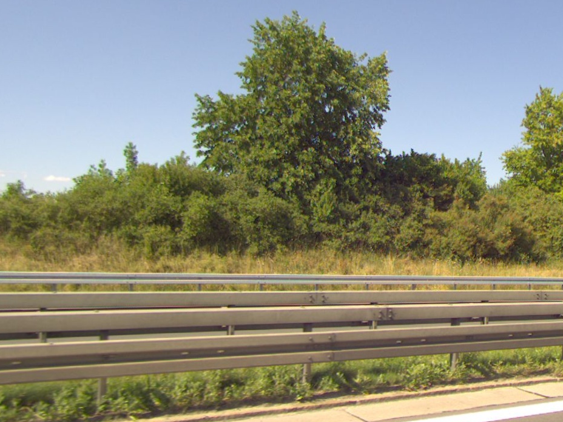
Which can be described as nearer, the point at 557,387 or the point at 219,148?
the point at 557,387

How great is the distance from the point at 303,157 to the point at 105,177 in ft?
28.6

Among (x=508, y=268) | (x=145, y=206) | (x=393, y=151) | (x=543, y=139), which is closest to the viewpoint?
(x=145, y=206)

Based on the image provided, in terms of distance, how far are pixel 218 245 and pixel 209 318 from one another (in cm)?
1946

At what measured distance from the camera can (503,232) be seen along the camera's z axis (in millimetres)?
30413

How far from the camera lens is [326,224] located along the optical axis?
27464 millimetres

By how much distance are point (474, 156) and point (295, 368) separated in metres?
56.9

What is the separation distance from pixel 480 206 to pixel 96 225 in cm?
1893

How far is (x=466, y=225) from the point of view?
96.0 feet

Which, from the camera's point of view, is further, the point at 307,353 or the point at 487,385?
the point at 487,385

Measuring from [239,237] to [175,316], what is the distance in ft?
65.7

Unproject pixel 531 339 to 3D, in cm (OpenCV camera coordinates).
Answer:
(318, 157, 717)

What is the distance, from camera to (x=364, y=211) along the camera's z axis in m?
29.0

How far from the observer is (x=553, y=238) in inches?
1271

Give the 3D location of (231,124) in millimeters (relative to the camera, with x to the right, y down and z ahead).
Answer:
(-2456, -4287, 32470)

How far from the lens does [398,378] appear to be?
6530 millimetres

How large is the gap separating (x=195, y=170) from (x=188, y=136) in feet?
19.2

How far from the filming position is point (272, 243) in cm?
2623

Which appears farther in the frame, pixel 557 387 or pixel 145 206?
pixel 145 206

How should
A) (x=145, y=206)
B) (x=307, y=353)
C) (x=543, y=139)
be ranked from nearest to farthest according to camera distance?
(x=307, y=353), (x=145, y=206), (x=543, y=139)

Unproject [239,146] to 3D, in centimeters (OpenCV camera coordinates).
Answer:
(-189, -297, 3003)

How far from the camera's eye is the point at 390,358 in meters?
7.17

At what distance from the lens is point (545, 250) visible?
31.7 metres
